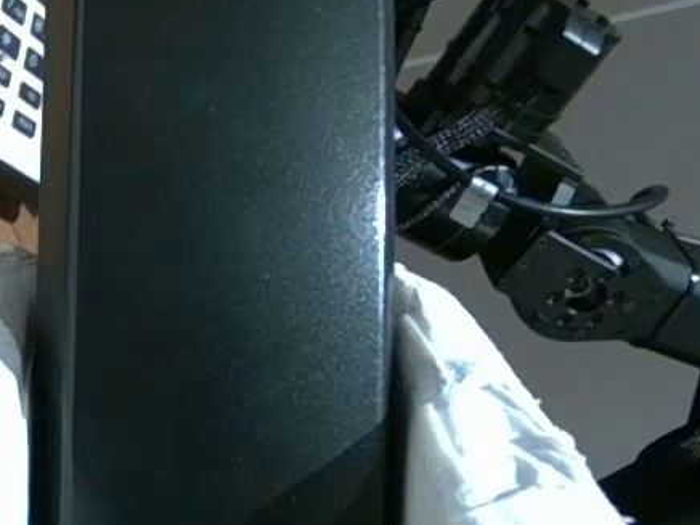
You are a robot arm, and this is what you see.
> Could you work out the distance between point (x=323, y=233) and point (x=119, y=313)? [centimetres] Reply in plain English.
The real-world distance between point (x=323, y=233) and point (x=119, y=313) is approximately 2.0 centimeters.
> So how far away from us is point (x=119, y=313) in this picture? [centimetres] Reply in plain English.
Along the camera's viewing axis, point (x=119, y=313) is 9.2 centimeters out.
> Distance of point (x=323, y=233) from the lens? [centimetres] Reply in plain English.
Seen from the camera, point (x=323, y=233) lies at a depth of 9.6 centimeters.
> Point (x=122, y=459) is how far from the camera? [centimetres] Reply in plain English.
The z-distance from the camera to point (x=122, y=459) is 8.9 centimeters.
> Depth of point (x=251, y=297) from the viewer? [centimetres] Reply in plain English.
The range from the camera to point (x=251, y=297) is 9.5 centimeters.
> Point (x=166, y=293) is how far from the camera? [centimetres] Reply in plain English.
In camera coordinates, point (x=166, y=293) has a depth of 9.4 centimeters.
